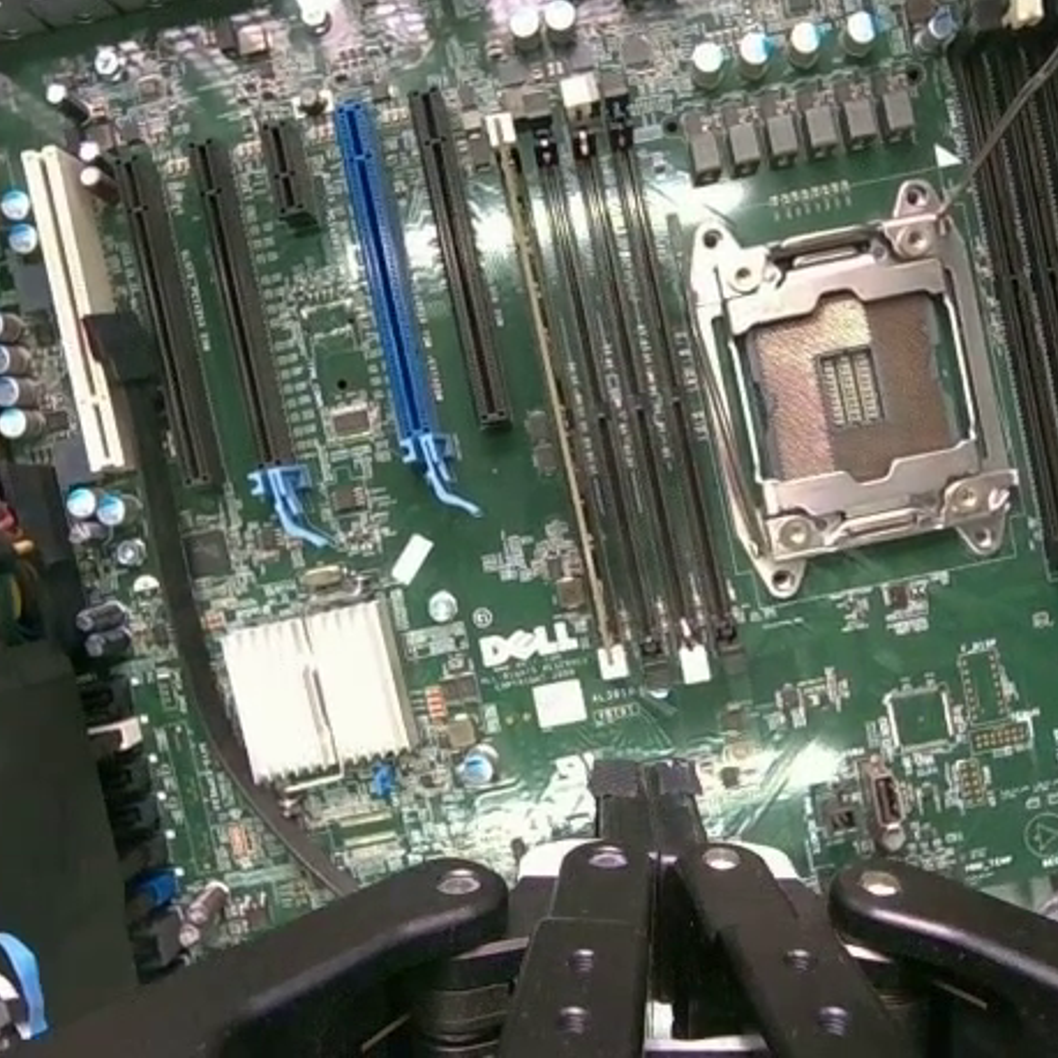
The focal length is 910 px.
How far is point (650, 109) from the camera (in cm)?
24.6
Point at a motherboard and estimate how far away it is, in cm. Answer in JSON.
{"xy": [601, 416], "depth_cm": 24.4}
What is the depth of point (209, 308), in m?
0.250
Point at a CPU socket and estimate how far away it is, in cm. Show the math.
Pixel: (853, 410)
Endpoints: (814, 235), (884, 539)
Size in the image = sqrt((884 - 814)**2 + (539 - 235)**2) = 312 px
Physical size ~ 8.3 cm
Distance from the camera = focal length * physical size / size in the image = 910 * 8.3 / 312 = 24.2 cm
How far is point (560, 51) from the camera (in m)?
0.246
